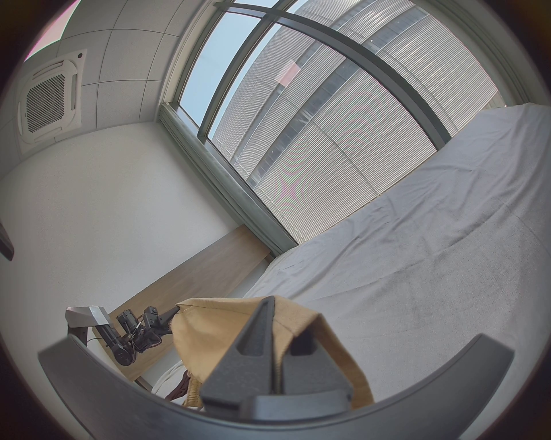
depth separation the surface at (337, 276) to the surface at (246, 200) = 34.1 inches
the surface at (210, 237) distance from viewpoint = 49.8 inches
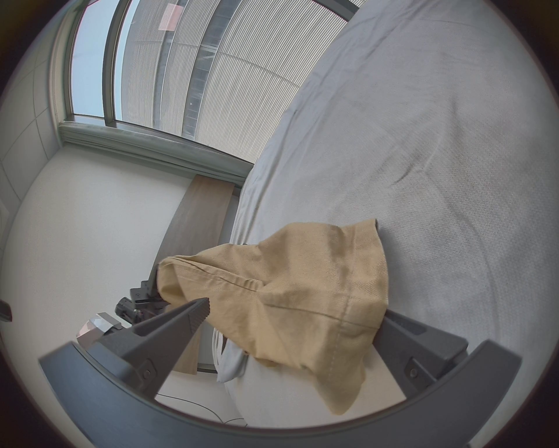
depth separation the surface at (359, 122) to the surface at (249, 216) = 19.9 inches
the surface at (178, 213) distance from viewpoint = 40.9 inches
